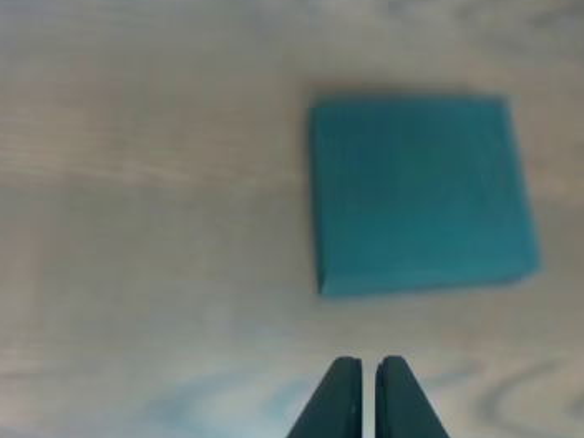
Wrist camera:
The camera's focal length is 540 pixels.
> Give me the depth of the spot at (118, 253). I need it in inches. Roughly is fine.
22 in from the camera.
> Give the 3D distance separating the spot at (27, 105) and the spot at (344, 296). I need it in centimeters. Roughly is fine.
About 39 cm apart.
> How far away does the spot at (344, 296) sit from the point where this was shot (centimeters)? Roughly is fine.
54 cm.
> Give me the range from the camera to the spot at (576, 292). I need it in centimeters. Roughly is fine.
The camera is 55 cm from the spot at (576, 292).
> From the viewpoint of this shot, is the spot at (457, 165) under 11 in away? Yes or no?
No.
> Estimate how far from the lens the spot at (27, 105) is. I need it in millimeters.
599 mm from the camera.
